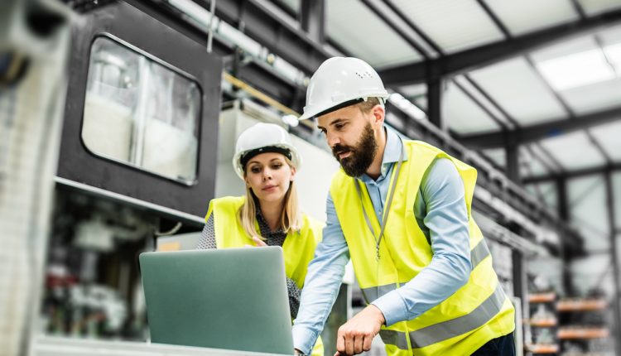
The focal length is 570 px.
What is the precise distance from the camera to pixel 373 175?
5.74 feet

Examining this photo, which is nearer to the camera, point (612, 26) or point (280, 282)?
point (280, 282)

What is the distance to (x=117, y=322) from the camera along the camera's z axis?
11.5ft

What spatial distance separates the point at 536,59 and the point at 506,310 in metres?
6.09

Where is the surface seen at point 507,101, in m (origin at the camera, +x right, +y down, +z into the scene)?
(2.79, -1.08, 8.10)

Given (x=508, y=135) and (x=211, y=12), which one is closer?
(x=211, y=12)

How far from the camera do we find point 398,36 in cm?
628

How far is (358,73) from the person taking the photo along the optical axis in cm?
177

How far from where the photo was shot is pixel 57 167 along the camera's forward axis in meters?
1.86

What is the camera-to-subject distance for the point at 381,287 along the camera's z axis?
1635 mm

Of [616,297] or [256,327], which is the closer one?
[256,327]

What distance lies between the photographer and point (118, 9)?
2.13 meters

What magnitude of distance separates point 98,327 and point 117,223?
0.66m

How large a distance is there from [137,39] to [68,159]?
583 millimetres

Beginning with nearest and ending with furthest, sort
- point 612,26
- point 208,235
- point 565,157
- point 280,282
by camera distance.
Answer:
1. point 280,282
2. point 208,235
3. point 612,26
4. point 565,157

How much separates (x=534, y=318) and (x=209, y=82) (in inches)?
297

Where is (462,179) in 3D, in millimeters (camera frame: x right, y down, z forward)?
(420, 3, 1586)

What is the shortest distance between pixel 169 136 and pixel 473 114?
6.70m

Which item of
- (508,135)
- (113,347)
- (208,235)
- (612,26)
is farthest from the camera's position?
(508,135)

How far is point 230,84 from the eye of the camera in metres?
3.78

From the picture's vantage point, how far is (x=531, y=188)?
472 inches

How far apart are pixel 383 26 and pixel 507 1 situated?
4.12 feet

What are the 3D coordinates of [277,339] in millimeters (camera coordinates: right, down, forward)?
(-68, 334, 1190)
